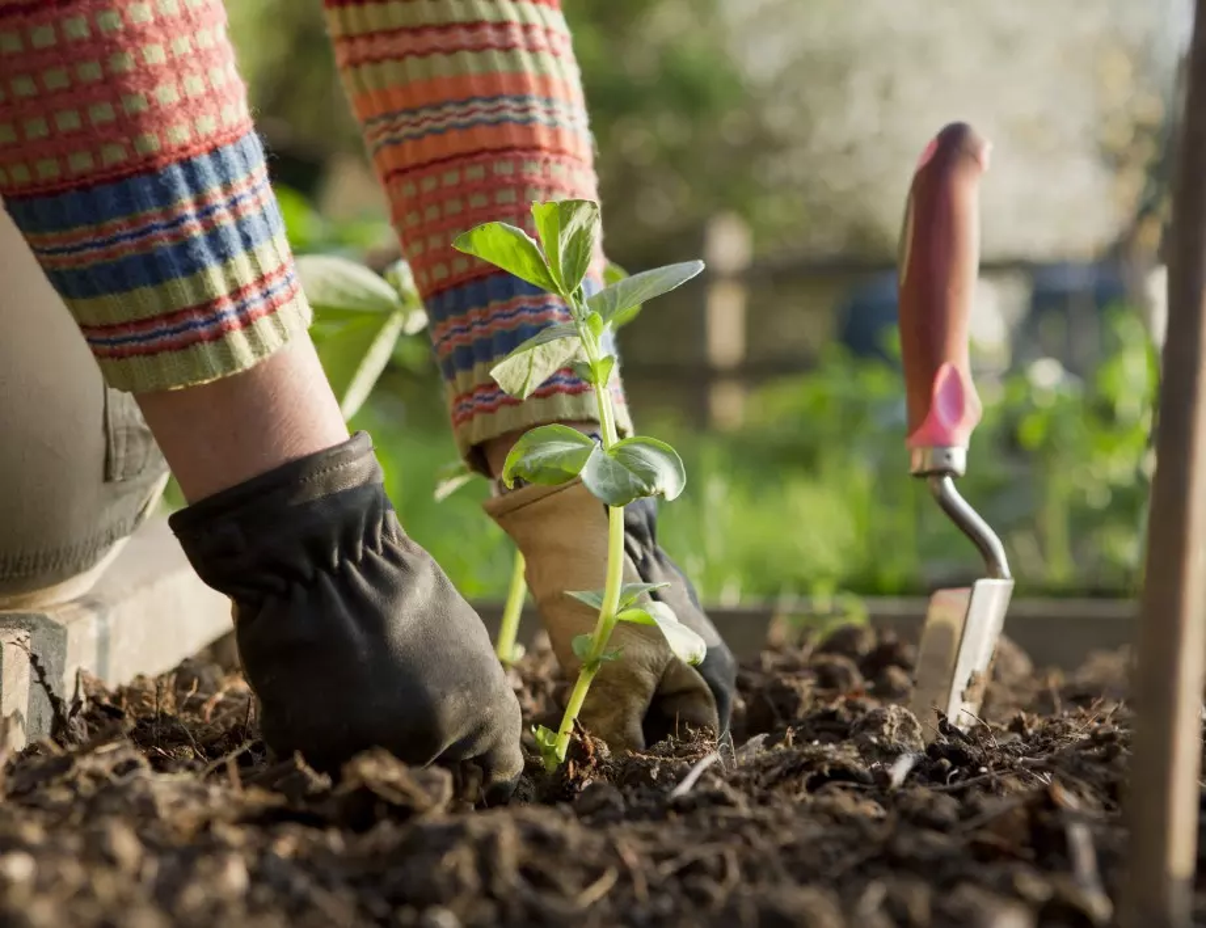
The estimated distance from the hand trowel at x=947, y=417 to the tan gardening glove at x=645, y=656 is 18.1 cm.
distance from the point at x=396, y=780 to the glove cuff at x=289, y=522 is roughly 10.6 cm
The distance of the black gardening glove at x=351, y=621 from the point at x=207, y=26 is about 22.3 cm.
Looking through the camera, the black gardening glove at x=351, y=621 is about 70.6 cm away.
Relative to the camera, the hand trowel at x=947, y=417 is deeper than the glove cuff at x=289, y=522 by 16.0 cm.
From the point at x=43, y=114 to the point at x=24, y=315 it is 17.1 cm.
